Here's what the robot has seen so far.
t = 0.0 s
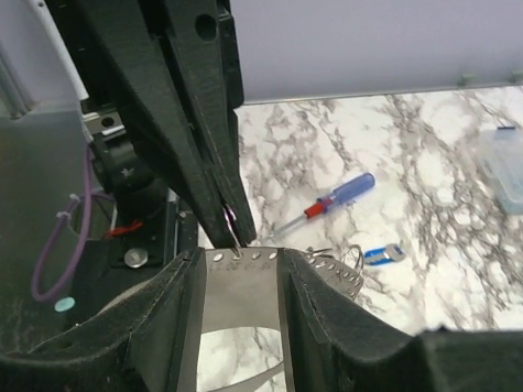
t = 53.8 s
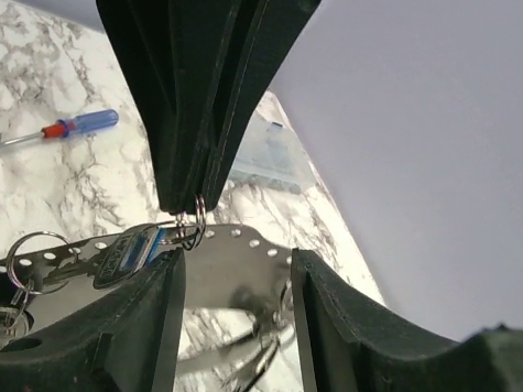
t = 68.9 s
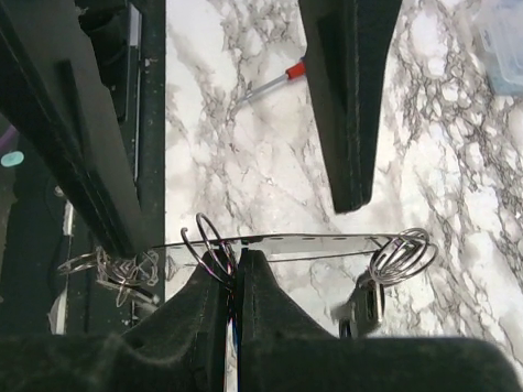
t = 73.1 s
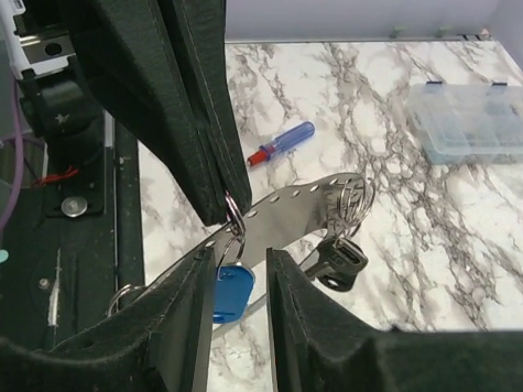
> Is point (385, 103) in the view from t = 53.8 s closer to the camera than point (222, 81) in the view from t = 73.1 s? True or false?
false
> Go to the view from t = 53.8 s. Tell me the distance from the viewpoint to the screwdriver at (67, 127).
534 mm
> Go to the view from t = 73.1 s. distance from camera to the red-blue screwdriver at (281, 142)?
610 mm
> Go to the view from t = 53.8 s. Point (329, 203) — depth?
877 mm
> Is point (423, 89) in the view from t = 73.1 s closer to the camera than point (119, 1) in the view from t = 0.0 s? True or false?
false
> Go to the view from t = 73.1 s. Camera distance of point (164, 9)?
123 mm
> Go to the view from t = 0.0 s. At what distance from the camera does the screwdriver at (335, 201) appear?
597 mm
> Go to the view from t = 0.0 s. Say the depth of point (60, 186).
651 mm
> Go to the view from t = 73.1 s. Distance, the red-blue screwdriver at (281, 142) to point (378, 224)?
175 mm
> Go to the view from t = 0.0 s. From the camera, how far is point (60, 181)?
656 mm
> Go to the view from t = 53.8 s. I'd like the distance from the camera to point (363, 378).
64 mm
